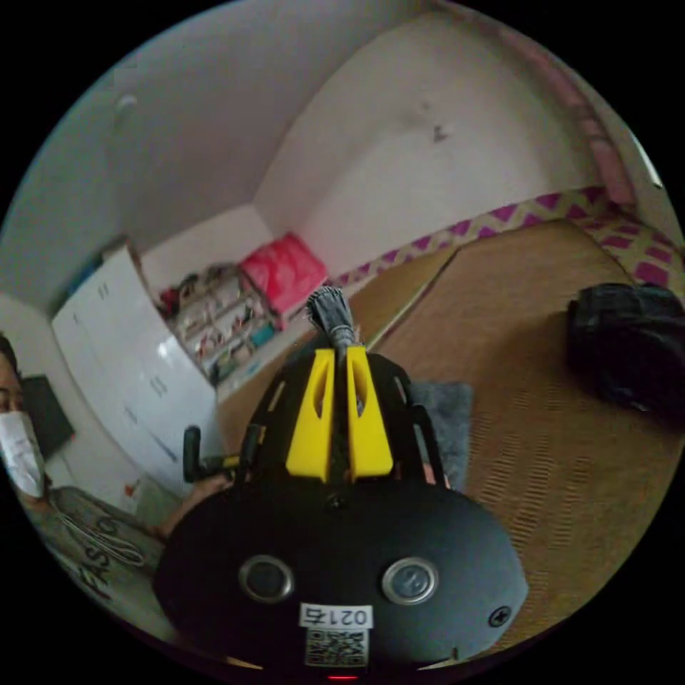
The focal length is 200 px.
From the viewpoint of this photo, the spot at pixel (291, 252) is two hundred ninety-four centimetres away.
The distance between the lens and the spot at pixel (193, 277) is two hundred forty-eight centimetres.
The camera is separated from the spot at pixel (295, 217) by two hundred sixty-eight centimetres.
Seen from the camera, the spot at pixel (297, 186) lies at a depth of two hundred twenty-five centimetres.
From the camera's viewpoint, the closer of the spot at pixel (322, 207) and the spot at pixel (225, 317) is the spot at pixel (322, 207).
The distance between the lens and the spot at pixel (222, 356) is two hundred seventy-nine centimetres.
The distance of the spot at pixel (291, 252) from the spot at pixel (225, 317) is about one hundred forty-five centimetres.
